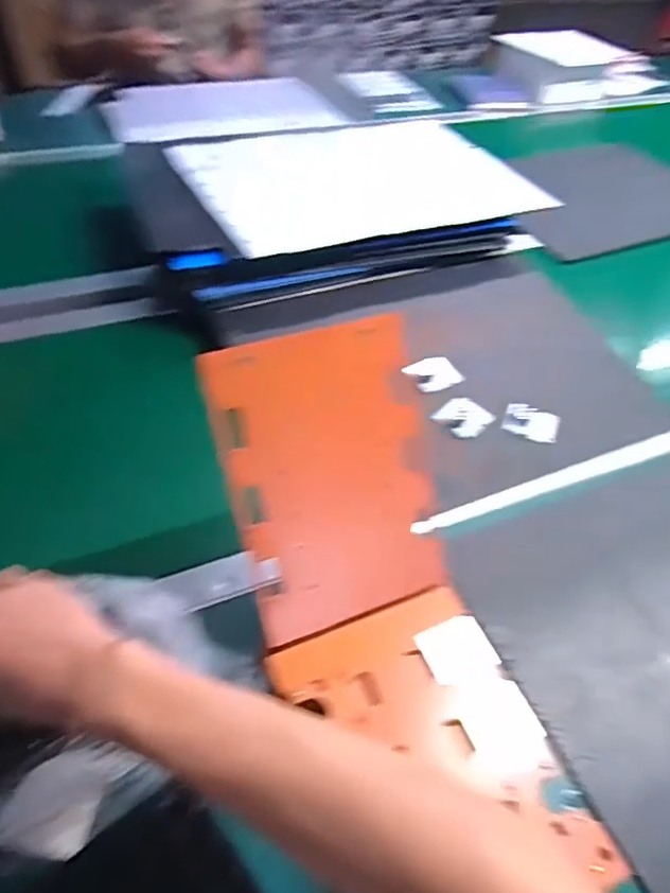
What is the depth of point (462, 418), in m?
0.709
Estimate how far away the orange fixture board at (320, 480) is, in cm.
49.3
